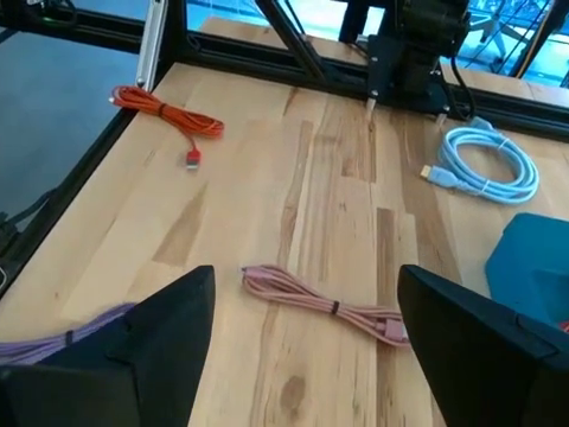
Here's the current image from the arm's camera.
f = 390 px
(1) Which one is closer to the lens, the surface at 524,58 or the surface at 440,122, in this image?
Solution: the surface at 440,122
(2) Please estimate how far the surface at 227,288 lies from the surface at 57,203.
Solution: 19.5 centimetres
(3) The surface at 227,288 or the surface at 430,170, which one's closer?
Solution: the surface at 227,288
(4) Along the viewing direction, how far away is the surface at 433,211?
Solution: 44.8 centimetres
(5) What is the depth value of the surface at 162,57?
Solution: 55.9 centimetres
(6) Can you estimate how far the surface at 433,211 is from the surface at 440,122?
Solution: 18.8 centimetres
(7) Measure how far the surface at 162,57 and the surface at 430,170 are from each other.
Solution: 40.7 centimetres
(8) what depth is the surface at 57,203 at
Solution: 37.7 centimetres
